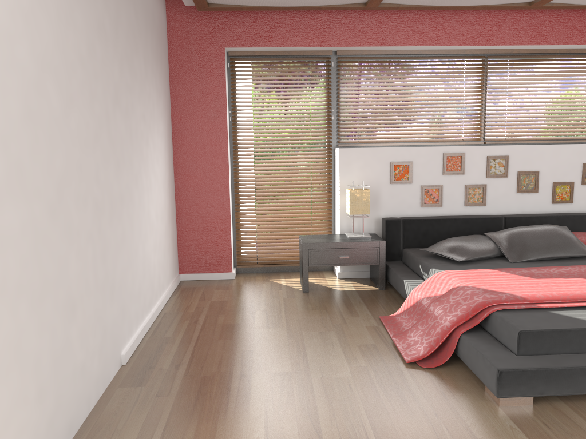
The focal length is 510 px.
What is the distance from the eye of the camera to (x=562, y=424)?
7.16ft

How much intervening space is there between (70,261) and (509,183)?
3910mm

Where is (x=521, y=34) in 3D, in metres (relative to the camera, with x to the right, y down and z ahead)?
(2.08, -1.69, 4.61)

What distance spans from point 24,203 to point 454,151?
3773 millimetres

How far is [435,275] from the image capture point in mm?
3544

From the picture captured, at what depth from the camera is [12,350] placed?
65.3 inches

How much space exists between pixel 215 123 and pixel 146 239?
150cm

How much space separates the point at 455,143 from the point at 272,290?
226cm

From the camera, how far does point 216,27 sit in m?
4.47

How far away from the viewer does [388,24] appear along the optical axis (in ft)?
14.9

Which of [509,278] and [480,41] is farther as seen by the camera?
[480,41]

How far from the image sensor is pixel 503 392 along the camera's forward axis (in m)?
2.31

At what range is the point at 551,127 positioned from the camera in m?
4.92

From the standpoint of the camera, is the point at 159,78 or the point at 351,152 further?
the point at 351,152

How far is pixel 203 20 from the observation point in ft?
14.6

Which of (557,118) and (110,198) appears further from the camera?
(557,118)

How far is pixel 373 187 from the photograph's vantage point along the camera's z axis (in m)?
4.63

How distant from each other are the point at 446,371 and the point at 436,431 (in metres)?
0.62

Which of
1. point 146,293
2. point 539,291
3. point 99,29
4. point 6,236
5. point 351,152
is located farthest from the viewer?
point 351,152

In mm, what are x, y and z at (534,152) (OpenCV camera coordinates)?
(2216, -613, 4663)

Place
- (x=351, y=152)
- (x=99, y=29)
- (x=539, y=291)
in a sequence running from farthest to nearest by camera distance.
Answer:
(x=351, y=152) > (x=539, y=291) > (x=99, y=29)

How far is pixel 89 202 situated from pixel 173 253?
6.91 feet

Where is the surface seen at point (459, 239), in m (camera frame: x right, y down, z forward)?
(1.33, 0.16, 4.07)
